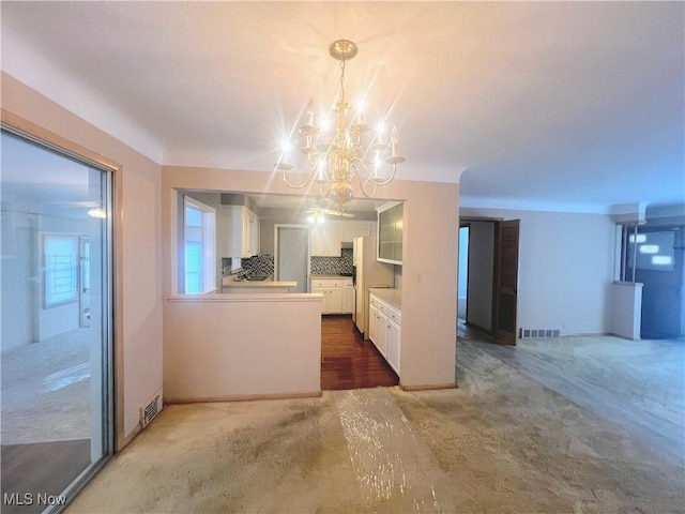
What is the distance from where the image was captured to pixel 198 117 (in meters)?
2.02

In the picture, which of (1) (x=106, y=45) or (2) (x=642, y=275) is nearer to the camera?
(1) (x=106, y=45)

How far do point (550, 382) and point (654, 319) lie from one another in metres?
3.92

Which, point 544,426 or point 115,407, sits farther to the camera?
point 544,426

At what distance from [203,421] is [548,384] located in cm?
359

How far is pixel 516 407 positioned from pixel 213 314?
9.98 feet

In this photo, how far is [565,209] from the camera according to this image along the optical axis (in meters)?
5.09

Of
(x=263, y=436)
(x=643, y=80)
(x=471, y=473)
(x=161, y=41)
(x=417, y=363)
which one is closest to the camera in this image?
(x=161, y=41)

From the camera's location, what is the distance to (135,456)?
2014 millimetres

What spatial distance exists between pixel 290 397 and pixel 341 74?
109 inches

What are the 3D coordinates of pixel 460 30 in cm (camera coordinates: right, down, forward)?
(48, -93, 117)

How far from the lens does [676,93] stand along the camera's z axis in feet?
5.30

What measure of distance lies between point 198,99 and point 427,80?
1361 mm

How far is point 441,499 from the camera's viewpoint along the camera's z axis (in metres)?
1.71

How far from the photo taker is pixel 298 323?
9.54 ft

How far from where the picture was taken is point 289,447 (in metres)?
2.14

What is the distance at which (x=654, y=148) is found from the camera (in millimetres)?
2441

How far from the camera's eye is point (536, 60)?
1.35 meters

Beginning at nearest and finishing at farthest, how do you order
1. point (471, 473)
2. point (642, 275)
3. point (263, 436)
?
point (471, 473)
point (263, 436)
point (642, 275)

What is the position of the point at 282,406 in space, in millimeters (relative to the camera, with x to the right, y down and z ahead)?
(-571, 1411, 2713)

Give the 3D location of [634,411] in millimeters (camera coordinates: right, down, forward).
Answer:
(2739, 1453, 2697)

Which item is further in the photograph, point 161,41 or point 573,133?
point 573,133

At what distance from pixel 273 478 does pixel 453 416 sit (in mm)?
1624
